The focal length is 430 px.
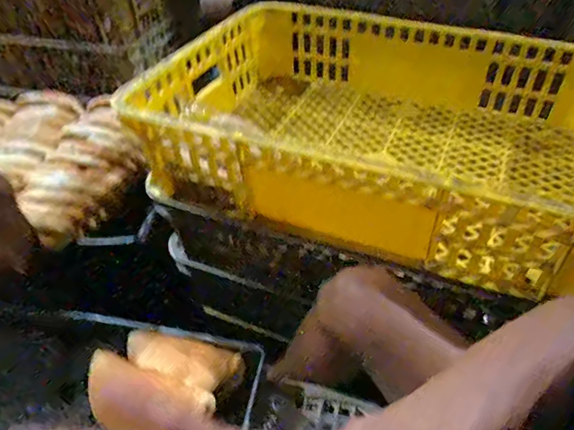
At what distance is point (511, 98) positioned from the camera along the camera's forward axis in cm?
73.6

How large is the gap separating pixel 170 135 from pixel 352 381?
392mm

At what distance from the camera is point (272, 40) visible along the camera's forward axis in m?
0.869

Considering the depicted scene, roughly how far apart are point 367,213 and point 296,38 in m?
0.507

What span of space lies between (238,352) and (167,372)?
91mm

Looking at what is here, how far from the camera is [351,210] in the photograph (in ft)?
1.642

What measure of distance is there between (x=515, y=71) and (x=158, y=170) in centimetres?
59.0

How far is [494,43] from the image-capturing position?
0.698 meters

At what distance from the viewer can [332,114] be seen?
0.794 m

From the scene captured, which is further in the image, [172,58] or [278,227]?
[172,58]

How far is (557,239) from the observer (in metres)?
0.396

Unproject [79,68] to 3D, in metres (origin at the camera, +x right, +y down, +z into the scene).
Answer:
(-0.505, -0.359, 1.145)

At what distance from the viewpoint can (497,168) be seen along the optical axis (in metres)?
0.641

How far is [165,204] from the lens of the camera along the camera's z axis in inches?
25.50

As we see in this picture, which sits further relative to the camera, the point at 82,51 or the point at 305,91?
the point at 82,51

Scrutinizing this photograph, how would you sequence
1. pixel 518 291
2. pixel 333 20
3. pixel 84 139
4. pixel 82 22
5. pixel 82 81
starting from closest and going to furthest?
1. pixel 518 291
2. pixel 333 20
3. pixel 84 139
4. pixel 82 22
5. pixel 82 81

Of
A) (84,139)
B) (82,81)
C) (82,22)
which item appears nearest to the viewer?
(84,139)

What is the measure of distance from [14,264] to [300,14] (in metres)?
0.639

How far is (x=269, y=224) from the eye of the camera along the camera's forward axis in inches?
22.86

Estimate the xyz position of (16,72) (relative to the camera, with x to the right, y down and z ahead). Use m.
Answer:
(-0.681, -0.361, 1.197)

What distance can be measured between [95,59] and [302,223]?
830 mm

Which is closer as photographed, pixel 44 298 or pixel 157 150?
pixel 157 150

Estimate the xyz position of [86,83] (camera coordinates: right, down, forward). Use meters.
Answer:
(-0.499, -0.329, 1.167)
